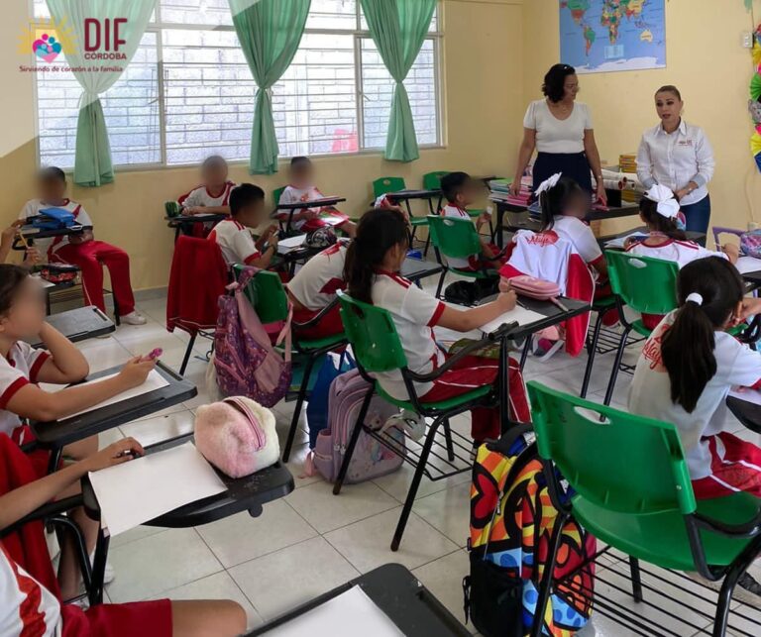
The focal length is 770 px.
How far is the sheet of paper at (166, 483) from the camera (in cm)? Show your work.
Edge pixels: (101, 525), (226, 486)
Real size ≈ 22.1 cm
Apparent size = sqrt((226 - 101)^2 + (525 - 486)^2) = 131 px
Distance = focal length * real size / apparent size = 770 * 22.1 / 131 = 129.9 cm
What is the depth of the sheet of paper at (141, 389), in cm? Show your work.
Edge pixels: (58, 419), (169, 383)
Real size ≈ 28.1 cm
Apparent size = sqrt((169 - 58)^2 + (419 - 383)^2) = 117 px
Distance = focal length * real size / apparent size = 770 * 28.1 / 117 = 184.9 cm
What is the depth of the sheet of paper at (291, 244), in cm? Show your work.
Edge pixels: (277, 248), (305, 241)
Real size ≈ 15.4 cm
Apparent size = sqrt((305 - 277)^2 + (248 - 241)^2) = 29 px
Distance = focal length * real size / apparent size = 770 * 15.4 / 29 = 408.9 cm
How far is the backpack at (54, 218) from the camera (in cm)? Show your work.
Edge pixels: (27, 220), (75, 216)
Real size ≈ 30.3 cm
Apparent size = sqrt((75 - 27)^2 + (220 - 216)^2) = 48 px
Distance = focal length * real size / apparent size = 770 * 30.3 / 48 = 486.1 cm
